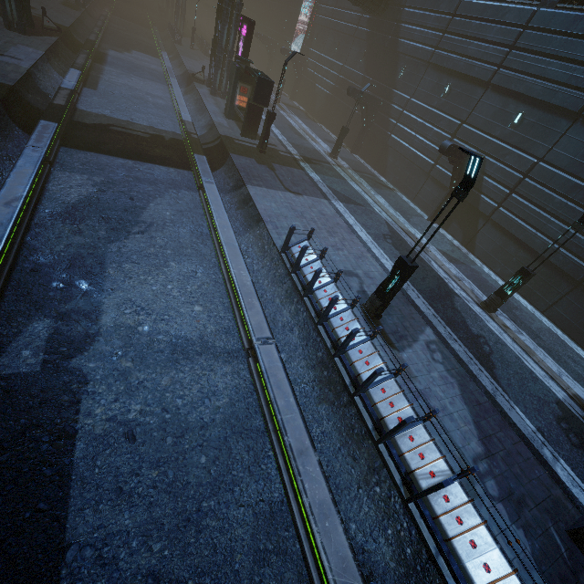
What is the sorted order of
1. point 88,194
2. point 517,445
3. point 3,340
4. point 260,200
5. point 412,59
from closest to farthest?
1. point 3,340
2. point 517,445
3. point 88,194
4. point 260,200
5. point 412,59

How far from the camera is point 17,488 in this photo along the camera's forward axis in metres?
5.09

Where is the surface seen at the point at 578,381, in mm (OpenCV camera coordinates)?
(11940, 3751, 12188)

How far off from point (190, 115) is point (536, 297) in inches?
990

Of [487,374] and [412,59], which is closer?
[487,374]

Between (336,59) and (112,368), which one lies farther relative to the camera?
(336,59)

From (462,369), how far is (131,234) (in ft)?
42.0

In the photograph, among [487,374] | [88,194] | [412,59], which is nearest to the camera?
[487,374]

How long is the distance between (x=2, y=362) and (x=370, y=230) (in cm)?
1540

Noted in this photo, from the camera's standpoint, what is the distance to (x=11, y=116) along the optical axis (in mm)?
12797

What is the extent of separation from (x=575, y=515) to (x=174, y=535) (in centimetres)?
961

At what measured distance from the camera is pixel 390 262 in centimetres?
1418

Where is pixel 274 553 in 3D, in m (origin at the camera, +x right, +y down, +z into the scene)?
(-0.35, 5.07, 5.66)

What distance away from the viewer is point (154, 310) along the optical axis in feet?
28.7

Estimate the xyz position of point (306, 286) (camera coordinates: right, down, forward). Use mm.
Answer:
(490, -206, 10125)

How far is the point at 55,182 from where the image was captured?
11.5 m

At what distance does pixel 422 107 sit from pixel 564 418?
22459mm

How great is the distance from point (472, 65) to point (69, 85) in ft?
82.8

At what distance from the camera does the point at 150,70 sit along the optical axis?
29.2 m

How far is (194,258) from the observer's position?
1108cm

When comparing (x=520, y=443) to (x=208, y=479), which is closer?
(x=208, y=479)

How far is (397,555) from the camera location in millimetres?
5902

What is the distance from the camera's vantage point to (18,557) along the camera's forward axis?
4555 mm
